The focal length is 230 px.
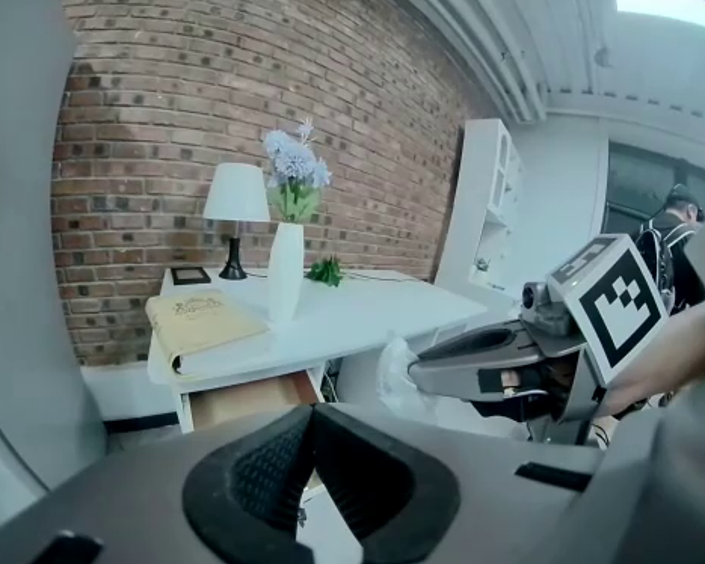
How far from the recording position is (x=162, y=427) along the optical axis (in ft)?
2.26

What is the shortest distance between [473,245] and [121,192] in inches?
76.89

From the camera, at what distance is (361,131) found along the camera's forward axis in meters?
1.03

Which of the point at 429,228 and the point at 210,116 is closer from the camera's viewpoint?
the point at 210,116

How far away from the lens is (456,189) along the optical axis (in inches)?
70.75

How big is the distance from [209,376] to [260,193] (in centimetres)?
55.8

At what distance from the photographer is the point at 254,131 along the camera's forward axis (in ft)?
2.35

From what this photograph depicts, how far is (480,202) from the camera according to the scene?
1.55 metres

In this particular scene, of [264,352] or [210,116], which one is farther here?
[210,116]

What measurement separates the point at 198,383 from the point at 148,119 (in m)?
0.82

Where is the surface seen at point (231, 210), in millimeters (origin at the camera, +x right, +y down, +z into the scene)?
(-330, -208, 568)

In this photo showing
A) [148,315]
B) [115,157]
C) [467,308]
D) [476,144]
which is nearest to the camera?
[148,315]

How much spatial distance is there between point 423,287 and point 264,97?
3.613 ft

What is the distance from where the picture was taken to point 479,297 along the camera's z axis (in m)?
1.58

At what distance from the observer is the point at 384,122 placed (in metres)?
1.11

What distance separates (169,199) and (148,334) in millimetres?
520

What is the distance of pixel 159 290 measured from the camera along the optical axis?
2.103 ft

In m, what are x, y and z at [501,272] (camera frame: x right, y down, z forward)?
(1.532, -0.114, 2.215)

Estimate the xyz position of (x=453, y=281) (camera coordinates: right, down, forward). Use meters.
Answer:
(0.773, -0.011, 1.727)

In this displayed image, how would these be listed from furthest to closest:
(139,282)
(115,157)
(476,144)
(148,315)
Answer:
(476,144) > (139,282) > (115,157) > (148,315)

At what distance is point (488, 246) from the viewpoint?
2167 millimetres

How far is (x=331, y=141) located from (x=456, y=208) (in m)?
1.14

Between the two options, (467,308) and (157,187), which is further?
(467,308)
